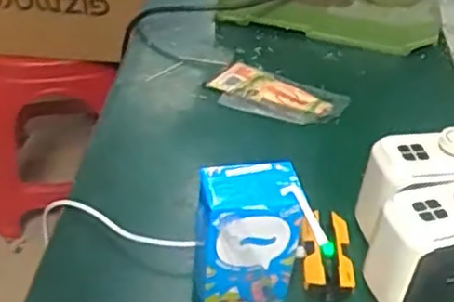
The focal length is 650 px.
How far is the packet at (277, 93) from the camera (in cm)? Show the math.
Edge pixels: (214, 77), (337, 117)
True span ≈ 14.0 cm
Span in pixels = √((337 - 214)² + (117 - 77)²) = 129 px
Depth = focal length × true span / span in pixels = 650 × 14.0 / 129 = 70.5 cm
